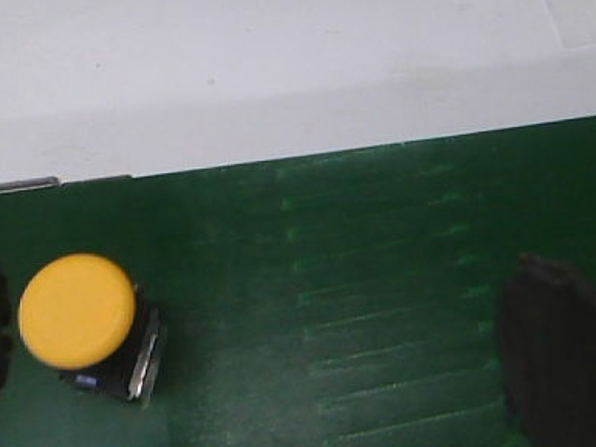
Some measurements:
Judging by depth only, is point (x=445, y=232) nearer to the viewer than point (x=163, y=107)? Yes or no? Yes
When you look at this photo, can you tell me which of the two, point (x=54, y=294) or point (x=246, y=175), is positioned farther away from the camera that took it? point (x=246, y=175)
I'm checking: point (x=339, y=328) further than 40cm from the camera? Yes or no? No
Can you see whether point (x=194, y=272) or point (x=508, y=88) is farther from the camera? point (x=508, y=88)
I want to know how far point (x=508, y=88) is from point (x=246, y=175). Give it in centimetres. 18.4
